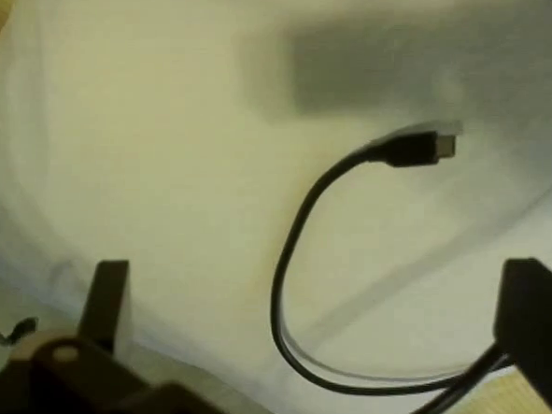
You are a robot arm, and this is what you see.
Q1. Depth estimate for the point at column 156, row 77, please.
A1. 28.2 centimetres.

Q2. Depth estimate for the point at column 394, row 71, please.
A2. 26.1 centimetres.

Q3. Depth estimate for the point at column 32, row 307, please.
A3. 69.2 centimetres.

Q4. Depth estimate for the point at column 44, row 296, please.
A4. 43.4 centimetres.

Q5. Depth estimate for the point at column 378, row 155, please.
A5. 27.8 centimetres.

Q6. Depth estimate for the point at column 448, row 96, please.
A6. 26.6 centimetres.

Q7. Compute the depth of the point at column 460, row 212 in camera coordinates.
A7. 30.3 centimetres.

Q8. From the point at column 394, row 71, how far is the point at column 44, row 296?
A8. 28.3 centimetres.

